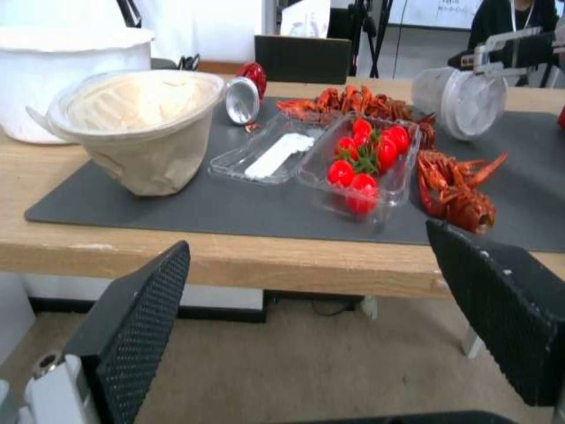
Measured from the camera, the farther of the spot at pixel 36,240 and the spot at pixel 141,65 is the spot at pixel 141,65.
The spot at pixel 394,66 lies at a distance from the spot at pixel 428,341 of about 218.9 centimetres.
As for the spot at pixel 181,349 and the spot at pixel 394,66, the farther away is the spot at pixel 394,66.
